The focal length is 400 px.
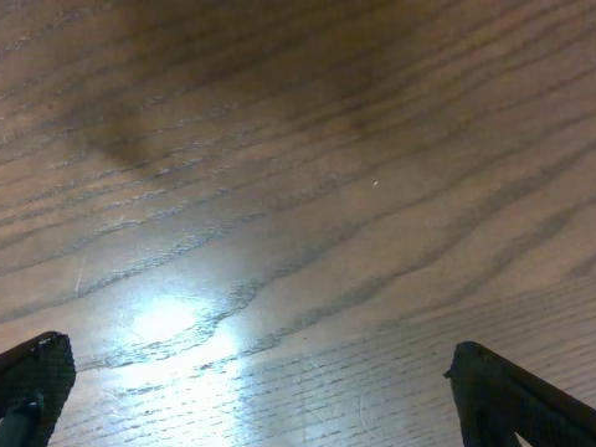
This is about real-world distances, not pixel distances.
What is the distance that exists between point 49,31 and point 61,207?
60 mm

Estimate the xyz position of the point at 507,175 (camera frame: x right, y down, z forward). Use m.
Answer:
(0.077, -0.018, 0.157)

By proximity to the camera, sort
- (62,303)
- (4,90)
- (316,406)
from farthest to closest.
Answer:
1. (316,406)
2. (62,303)
3. (4,90)

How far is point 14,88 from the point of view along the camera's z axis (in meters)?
0.127

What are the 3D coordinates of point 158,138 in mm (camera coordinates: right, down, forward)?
(-49, -30, 138)

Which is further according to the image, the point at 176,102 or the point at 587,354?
the point at 587,354

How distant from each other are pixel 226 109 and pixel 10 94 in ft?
0.243

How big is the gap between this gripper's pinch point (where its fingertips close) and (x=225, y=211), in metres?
0.068

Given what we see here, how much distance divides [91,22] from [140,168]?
1.96 inches

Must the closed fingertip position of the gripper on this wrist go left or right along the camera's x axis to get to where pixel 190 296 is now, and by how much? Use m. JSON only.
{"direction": "left", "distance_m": 0.032}

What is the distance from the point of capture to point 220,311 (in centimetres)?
15.7

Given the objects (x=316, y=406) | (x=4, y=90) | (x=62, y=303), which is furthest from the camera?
(x=316, y=406)

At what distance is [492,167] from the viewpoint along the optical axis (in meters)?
0.156

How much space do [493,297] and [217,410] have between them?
0.403ft

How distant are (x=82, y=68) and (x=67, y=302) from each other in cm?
8.7

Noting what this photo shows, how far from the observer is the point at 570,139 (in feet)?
0.515

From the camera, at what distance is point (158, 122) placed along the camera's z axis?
136mm

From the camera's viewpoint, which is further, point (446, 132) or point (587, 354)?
point (587, 354)

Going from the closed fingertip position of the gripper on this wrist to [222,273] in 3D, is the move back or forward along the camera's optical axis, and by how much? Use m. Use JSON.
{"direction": "forward", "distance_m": 0.059}

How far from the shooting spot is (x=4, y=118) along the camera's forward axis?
0.129 m

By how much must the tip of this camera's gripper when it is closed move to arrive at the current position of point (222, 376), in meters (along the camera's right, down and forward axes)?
(-0.022, 0.029, 0.070)

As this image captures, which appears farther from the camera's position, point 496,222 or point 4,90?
point 496,222

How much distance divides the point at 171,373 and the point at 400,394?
0.097 metres

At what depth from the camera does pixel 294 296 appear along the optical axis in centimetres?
15.9

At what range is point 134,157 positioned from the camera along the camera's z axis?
13.8cm

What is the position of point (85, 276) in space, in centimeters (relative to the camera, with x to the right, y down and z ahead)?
(-8.1, 2.0, 14.6)

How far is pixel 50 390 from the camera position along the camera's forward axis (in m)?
0.084
